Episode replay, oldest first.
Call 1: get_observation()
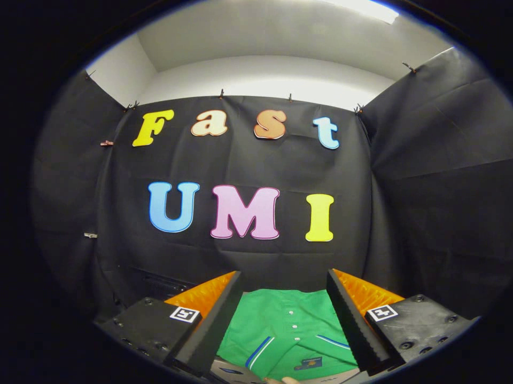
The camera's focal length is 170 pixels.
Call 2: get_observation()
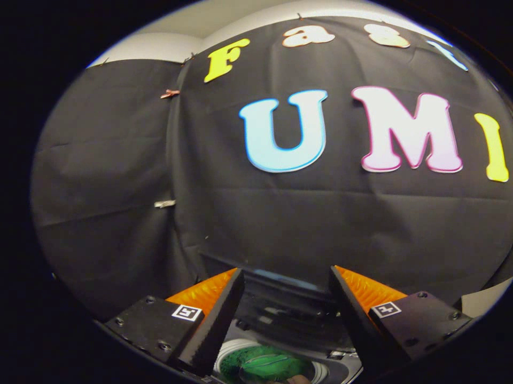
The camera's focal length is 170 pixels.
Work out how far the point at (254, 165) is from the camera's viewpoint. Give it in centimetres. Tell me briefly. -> The point at (254, 165) sits about 63.1 cm away.
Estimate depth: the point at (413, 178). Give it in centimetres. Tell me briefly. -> That's 34.8 cm.
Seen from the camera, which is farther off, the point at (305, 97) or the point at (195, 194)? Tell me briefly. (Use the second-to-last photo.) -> I'd go with the point at (305, 97).
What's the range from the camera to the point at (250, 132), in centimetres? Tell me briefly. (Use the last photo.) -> I'd estimate 62.0 cm.
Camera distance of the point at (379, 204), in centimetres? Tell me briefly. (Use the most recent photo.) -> It's 41.7 cm away.
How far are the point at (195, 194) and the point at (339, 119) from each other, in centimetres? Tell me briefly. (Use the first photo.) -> Around 109.4 cm.
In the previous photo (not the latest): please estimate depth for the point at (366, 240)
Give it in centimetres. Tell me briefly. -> Approximately 83.4 cm.
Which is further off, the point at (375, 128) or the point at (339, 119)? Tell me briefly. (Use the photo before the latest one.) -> The farther one is the point at (339, 119).
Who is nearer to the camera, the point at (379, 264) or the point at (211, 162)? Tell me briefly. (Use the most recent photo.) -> The point at (379, 264), by the look of it.
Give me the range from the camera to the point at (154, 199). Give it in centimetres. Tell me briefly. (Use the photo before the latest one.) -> Estimated at 90.1 cm.
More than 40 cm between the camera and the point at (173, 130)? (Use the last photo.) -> Yes.
